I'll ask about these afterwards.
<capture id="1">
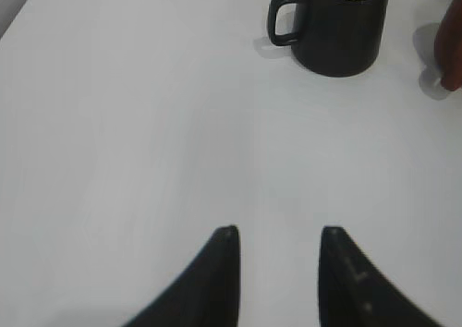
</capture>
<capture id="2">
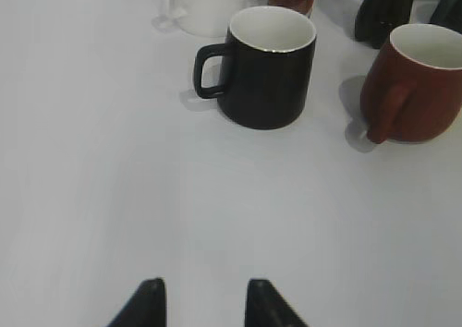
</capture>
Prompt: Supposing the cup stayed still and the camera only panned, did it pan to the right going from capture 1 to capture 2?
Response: yes

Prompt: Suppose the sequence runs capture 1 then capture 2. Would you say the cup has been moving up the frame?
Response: no

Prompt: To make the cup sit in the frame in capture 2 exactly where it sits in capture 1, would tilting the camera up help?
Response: no

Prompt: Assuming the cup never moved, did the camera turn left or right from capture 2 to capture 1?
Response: left

